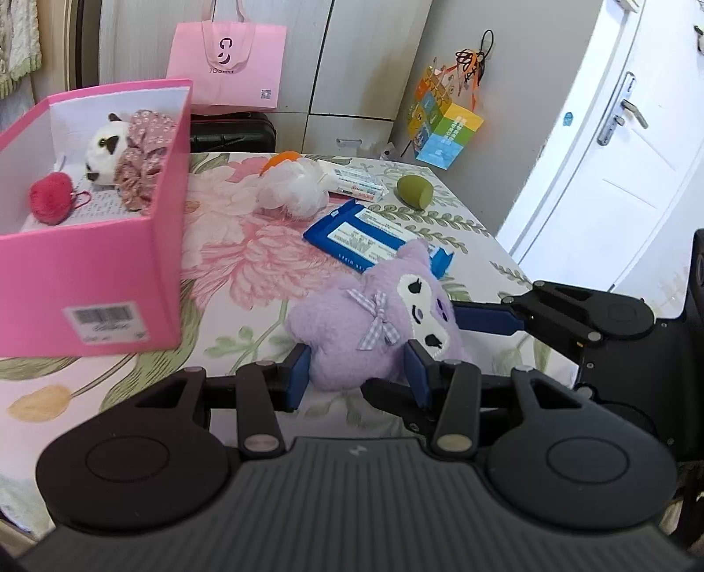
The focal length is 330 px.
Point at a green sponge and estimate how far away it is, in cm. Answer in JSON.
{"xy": [414, 189], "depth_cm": 39.4}
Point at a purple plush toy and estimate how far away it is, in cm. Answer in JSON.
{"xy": [357, 324], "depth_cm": 15.5}
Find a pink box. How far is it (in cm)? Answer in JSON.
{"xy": [82, 280], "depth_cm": 12.6}
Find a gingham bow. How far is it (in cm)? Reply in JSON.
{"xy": [377, 308], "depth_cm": 16.3}
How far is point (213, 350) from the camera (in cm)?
20.6
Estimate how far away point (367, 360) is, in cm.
14.9
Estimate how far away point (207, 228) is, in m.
0.291
